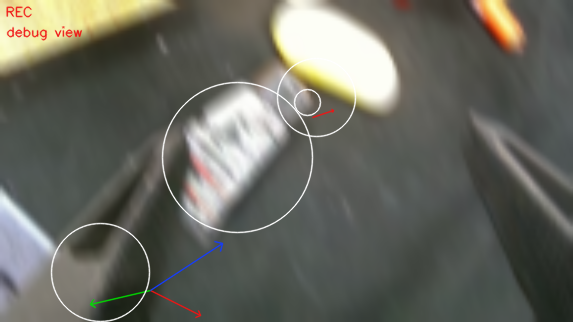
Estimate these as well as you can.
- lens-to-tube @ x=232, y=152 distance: 10.2 inches
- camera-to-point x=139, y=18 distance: 11.5 inches
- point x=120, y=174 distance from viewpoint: 10.0 inches
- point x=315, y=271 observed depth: 11.1 inches
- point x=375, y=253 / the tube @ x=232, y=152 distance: 5.6 inches
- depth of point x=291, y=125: 10.8 inches
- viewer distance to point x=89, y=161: 9.9 inches
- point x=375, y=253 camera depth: 11.9 inches
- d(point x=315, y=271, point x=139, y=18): 9.4 inches
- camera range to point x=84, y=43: 10.7 inches
